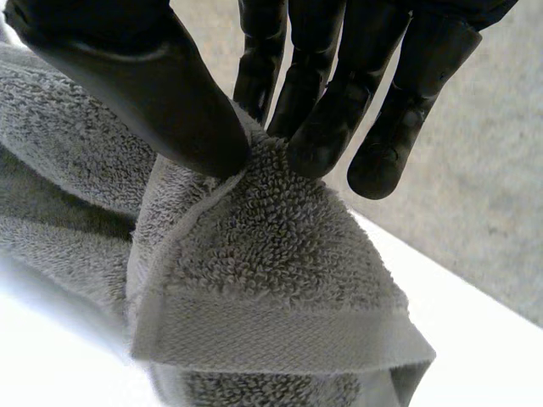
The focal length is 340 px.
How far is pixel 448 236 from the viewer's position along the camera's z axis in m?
0.62

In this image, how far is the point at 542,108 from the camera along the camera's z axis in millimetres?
511

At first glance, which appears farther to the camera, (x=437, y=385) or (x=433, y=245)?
(x=433, y=245)

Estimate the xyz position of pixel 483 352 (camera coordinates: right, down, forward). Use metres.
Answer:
(0.305, 0.216, 0.470)

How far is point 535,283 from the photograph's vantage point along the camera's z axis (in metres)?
0.56

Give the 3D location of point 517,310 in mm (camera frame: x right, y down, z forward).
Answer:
(438, 194, 583)

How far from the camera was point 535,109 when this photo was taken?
1.689ft

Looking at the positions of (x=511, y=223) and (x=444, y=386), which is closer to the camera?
(x=444, y=386)

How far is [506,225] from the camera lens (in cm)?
56.6

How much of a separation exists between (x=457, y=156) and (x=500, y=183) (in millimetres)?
80

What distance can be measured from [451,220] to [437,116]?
0.19 meters

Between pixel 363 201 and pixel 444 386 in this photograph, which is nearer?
pixel 444 386

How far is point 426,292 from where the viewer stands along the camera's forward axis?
54.2 cm

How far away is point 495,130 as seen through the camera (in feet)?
1.80

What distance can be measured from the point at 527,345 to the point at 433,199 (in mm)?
268

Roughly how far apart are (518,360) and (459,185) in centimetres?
28.4

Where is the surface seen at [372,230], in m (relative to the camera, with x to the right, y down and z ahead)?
(0.205, 0.059, 0.663)

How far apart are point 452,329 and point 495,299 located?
0.583ft

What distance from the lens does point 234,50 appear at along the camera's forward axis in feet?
2.58

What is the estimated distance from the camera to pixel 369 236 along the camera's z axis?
0.64 metres

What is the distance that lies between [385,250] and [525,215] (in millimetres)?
231
